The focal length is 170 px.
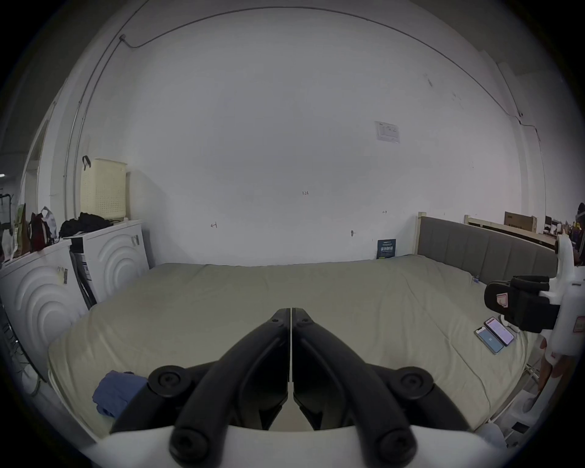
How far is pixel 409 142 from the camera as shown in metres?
1.099

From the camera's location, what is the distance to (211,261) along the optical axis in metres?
1.196

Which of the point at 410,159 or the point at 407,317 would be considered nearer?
the point at 407,317

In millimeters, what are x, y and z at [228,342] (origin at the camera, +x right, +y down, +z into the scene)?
(-200, 336, 447)

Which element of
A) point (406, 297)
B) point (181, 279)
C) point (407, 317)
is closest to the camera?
point (407, 317)

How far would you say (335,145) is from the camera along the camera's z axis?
1.089m

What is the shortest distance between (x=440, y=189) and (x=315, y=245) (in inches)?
51.38

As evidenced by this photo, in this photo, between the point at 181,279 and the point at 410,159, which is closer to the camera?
the point at 181,279

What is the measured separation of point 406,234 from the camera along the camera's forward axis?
1246 mm

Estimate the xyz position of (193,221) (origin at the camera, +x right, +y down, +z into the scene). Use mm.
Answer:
(-723, -93, 1134)

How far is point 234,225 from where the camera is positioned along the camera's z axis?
115.7cm

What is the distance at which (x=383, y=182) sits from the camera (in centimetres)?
115.6

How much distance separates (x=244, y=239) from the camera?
1.180 meters

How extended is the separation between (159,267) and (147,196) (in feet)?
1.964

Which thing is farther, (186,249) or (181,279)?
(186,249)

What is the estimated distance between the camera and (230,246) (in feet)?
3.880

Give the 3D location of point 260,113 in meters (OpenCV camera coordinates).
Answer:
(-0.230, -0.857, 1.013)

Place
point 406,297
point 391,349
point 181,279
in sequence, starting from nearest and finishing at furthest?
point 391,349
point 406,297
point 181,279

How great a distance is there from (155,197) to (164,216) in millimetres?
177

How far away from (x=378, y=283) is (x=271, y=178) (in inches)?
35.98

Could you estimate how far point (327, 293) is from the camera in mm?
739

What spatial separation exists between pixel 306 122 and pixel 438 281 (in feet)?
4.223

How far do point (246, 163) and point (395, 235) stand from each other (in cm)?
125.3
